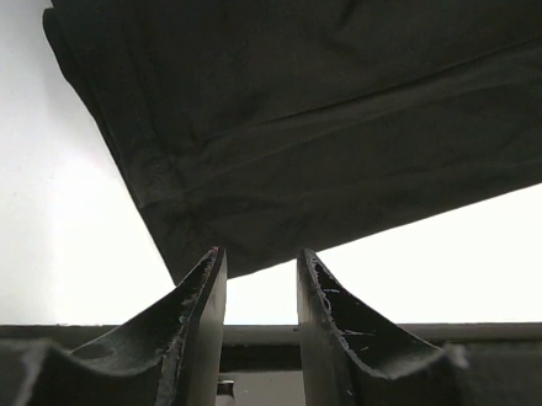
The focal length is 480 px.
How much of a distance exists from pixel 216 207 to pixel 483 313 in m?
0.230

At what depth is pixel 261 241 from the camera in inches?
10.38

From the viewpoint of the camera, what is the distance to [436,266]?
31.7 cm

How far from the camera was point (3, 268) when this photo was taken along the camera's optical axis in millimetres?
243

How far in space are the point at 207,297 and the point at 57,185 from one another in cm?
15.2

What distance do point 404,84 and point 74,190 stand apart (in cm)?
16.5

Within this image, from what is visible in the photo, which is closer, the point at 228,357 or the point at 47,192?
the point at 47,192

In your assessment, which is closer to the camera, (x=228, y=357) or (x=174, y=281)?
(x=174, y=281)

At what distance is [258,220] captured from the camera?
0.842 ft

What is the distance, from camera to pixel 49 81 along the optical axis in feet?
0.658

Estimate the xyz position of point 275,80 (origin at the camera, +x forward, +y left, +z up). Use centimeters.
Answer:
(21.0, -0.2, 5.3)

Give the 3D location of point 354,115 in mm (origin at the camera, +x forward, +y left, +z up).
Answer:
(230, -39, 42)

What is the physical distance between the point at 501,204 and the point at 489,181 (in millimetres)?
30

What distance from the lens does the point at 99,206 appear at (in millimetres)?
238

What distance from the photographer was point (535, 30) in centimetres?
22.6

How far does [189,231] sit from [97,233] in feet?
0.152

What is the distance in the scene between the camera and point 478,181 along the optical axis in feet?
0.913

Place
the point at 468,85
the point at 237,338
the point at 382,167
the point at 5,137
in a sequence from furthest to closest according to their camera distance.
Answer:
the point at 237,338
the point at 382,167
the point at 468,85
the point at 5,137

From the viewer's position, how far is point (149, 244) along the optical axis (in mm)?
256

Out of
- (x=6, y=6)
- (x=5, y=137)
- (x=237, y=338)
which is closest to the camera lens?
(x=6, y=6)

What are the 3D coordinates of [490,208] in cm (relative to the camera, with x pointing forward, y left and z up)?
(30.0, -13.7, -0.4)

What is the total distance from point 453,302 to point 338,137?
173 millimetres
